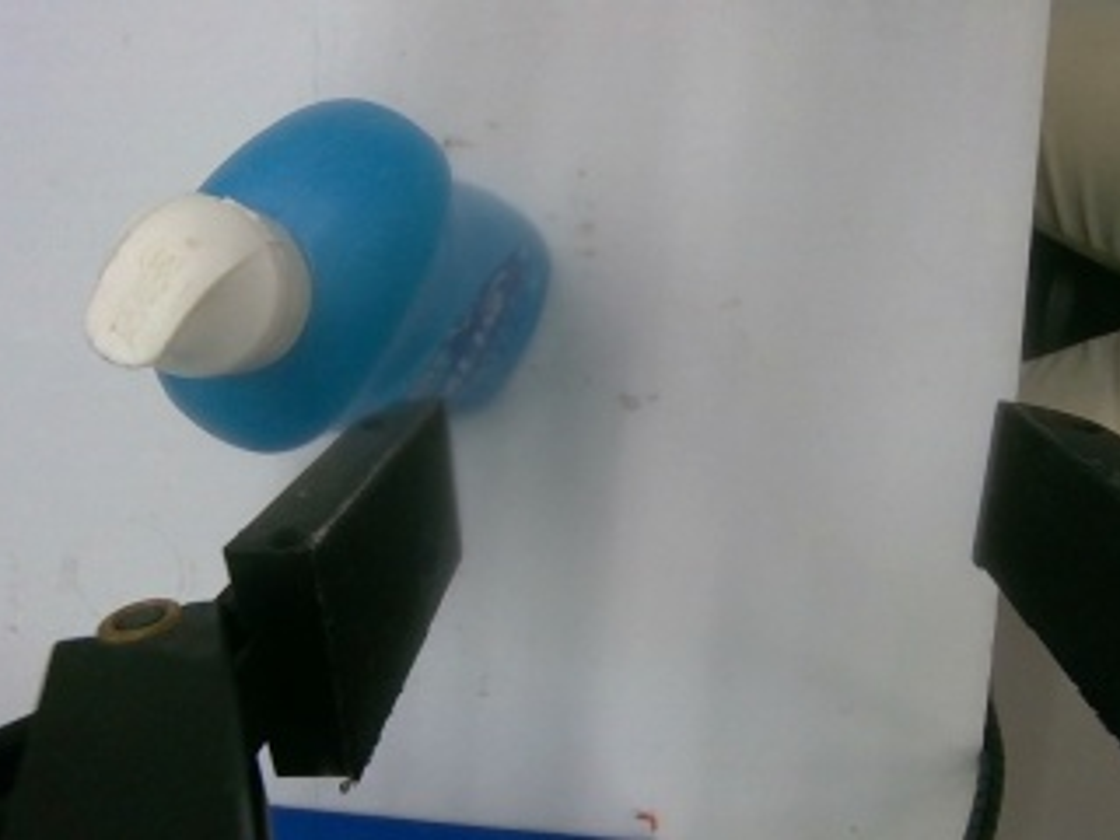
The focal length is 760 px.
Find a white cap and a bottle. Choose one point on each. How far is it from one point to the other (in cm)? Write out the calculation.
White cap: at (197, 309), depth ≈ 12.5 cm
Bottle: at (320, 292), depth ≈ 15.0 cm
Offset across the image ≈ 1.2 cm
Depth offset = 15.0 - 12.5 = 2.5 cm
Distance = √(offset across the image² + depth offset²) = √(1.2² + 2.5²) = 2.8 cm
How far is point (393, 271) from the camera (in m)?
0.159
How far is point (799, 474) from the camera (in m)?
0.322
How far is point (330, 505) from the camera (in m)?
0.075
